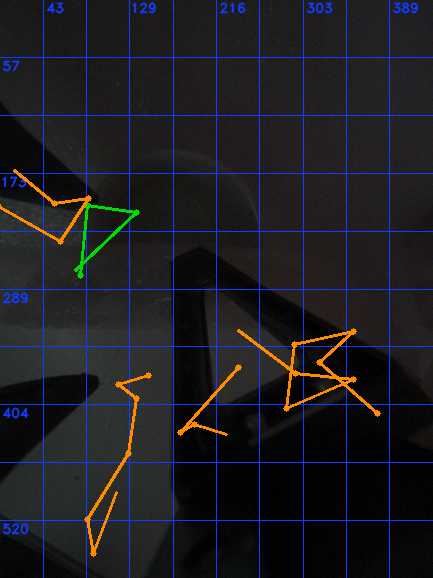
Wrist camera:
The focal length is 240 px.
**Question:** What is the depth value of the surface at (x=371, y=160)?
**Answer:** ~24.5cm

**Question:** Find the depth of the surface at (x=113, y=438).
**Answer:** ~26.0cm

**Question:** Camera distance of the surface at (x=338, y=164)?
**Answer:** ~23.6cm

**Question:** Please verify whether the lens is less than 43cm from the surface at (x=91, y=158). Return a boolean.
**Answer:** True

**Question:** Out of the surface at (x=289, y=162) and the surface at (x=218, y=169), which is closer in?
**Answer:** The surface at (x=218, y=169)

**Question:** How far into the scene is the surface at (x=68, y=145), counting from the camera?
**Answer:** ~17.9cm

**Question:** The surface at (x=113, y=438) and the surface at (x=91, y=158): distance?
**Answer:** ~27.0cm

